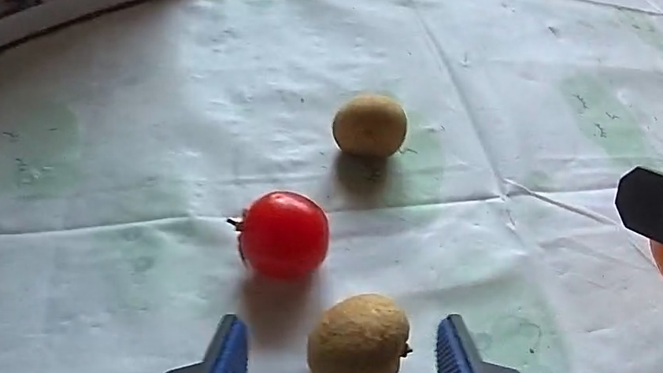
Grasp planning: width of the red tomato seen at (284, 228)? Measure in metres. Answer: Probably around 0.027 metres.
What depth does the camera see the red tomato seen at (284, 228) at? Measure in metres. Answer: About 0.140 metres.
